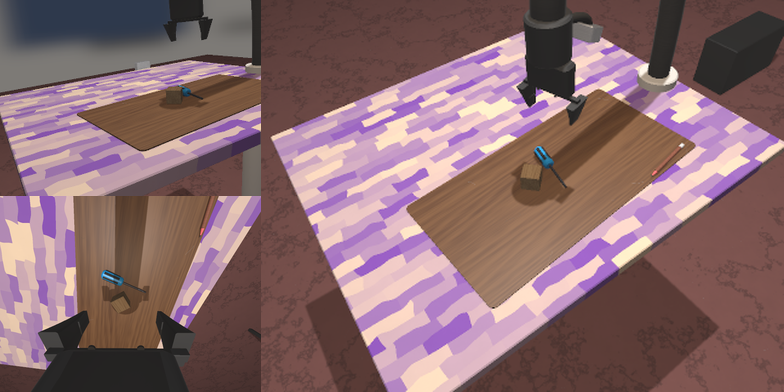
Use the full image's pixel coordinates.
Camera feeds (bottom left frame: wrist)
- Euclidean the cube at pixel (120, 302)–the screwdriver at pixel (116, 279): 5.3 cm.
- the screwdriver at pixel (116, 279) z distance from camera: 22.3 cm.
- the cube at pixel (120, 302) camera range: 23.0 cm.
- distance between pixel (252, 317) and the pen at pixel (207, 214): 182.3 cm.
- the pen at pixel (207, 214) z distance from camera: 19.0 cm.
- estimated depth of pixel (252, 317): 126.2 cm.
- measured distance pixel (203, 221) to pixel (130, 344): 37.1 cm.
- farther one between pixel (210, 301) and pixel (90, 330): Pixel (210, 301).
